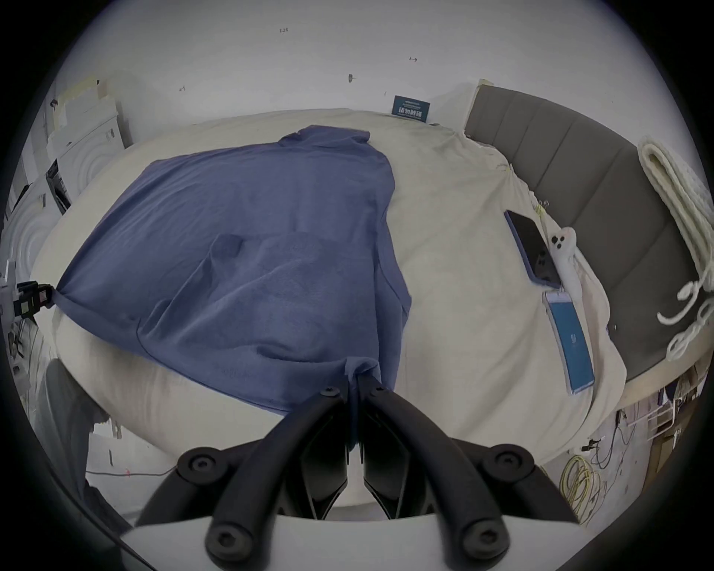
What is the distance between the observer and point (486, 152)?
49.2cm

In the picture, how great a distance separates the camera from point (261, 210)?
0.796ft

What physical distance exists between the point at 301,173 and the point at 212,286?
0.716 ft

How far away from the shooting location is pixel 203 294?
0.171 metres

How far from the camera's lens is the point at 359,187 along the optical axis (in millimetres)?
286

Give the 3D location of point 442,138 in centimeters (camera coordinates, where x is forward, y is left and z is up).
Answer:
(55.0, -28.0, 48.4)

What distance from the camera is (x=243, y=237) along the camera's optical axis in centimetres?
21.4

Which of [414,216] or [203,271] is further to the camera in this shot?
[414,216]

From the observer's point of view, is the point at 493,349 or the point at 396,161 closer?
the point at 493,349

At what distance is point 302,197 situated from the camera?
262mm

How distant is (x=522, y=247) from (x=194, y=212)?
50.2 cm

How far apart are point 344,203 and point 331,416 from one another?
9.72 inches

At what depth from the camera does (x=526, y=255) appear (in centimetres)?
25.9

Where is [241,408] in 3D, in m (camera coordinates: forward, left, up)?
(0.133, 0.091, -0.097)

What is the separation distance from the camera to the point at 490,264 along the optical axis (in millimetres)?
243

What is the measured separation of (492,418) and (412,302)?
0.456 ft

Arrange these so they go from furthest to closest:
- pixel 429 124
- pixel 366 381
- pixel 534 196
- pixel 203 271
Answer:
pixel 429 124 → pixel 534 196 → pixel 203 271 → pixel 366 381

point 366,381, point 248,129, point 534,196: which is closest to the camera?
point 366,381

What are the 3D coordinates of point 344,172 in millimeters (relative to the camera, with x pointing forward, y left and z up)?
(306, 20, 182)

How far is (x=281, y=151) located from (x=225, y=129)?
0.460 meters

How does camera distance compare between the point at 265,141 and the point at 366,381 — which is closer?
the point at 366,381

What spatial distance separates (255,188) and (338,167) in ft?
0.451

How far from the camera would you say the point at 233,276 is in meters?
0.187
